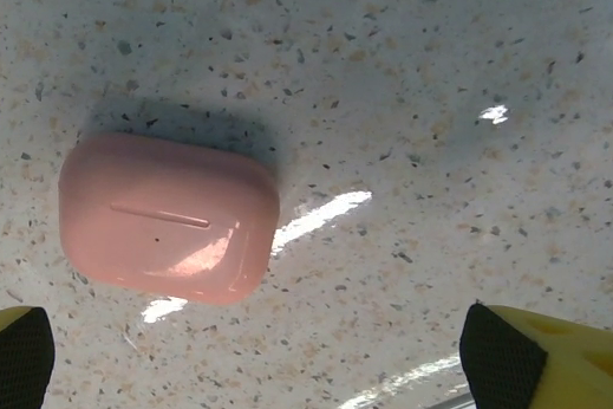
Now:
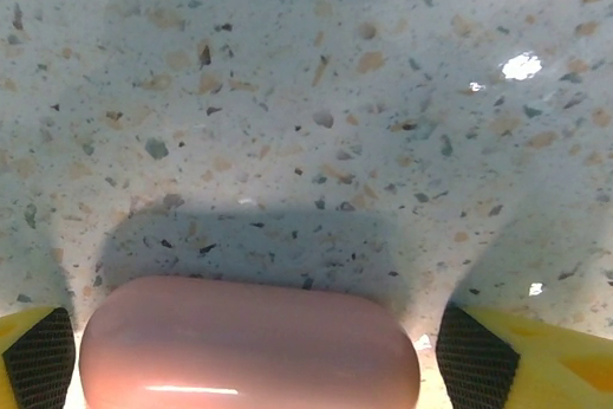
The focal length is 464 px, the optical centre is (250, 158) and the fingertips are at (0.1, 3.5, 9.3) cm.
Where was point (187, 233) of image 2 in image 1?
[139, 110]
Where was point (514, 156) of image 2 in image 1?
[342, 66]
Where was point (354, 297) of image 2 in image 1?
[245, 157]
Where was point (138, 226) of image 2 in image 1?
[108, 103]
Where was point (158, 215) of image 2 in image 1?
[122, 95]
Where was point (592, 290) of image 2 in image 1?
[402, 169]
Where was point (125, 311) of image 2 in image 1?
[91, 148]
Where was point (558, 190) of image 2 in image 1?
[371, 92]
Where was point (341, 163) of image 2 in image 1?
[237, 64]
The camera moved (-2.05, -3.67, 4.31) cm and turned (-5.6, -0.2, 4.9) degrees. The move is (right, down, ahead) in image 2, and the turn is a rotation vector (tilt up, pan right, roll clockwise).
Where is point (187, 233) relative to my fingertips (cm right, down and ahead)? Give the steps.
Match in image 1: (139, 110)
Lens distortion: small
Without the rotation = (139, 110) rotated by (5.6, 0.2, -4.9) degrees = (133, 73)
Parallax in y = 73 - 233 = -160 px
Pixels from centre = 73 - 158 = -85 px
Depth = (focal length * move down - pixels from centre * move ahead) / parallax = (464 * (-3.67) - (-85) * 4.31) / (-160) = (-1702.88 - (-366.35)) / (-160) = -1336.53 / (-160) = 8.4 cm
Right of the camera = (x - centre x) * depth / focal length = (187 - 250) * 8.4 / 464 = -1.1 cm
Down from the camera = (y - centre y) * depth / focal length = (233 - 158) * 8.4 / 464 = 1.4 cm
From the fingertips = (right, down, depth) - fingertips = (-1.1, 1.4, 8.4) - (0.1, 3.5, 9.3) = (-1.2, -2.1, -0.9) cm
Is that point where the fingertips would close? no
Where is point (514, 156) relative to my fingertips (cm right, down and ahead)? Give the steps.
Match in image 1: (342, 66)
Lens distortion: small
Without the rotation = (342, 66) rotated by (5.6, 0.2, -4.9) degrees = (336, 10)
Parallax in x = 336 - 514 = -178 px
Pixels from centre = 336 - 250 = 86 px
Depth = (focal length * move right - pixels from centre * move ahead) / parallax = (464 * (-2.05) - 86 * 4.31) / (-178) = (-951.2 - 370.66) / (-178) = -1321.86 / (-178) = 7.4 cm
Right of the camera = (x - centre x) * depth / focal length = (514 - 250) * 7.4 / 464 = 4.2 cm
Down from the camera = (y - centre y) * depth / focal length = (156 - 158) * 7.4 / 464 = 0.0 cm
From the fingertips = (right, down, depth) - fingertips = (4.2, 0.0, 7.4) - (0.1, 3.5, 9.3) = (4.1, -3.5, -1.9) cm
Is that point where the fingertips would close? no
